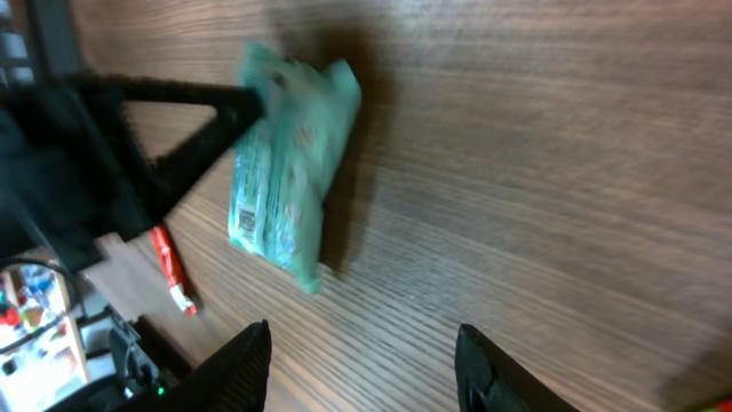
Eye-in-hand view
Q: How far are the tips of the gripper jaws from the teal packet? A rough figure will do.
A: 109 millimeters
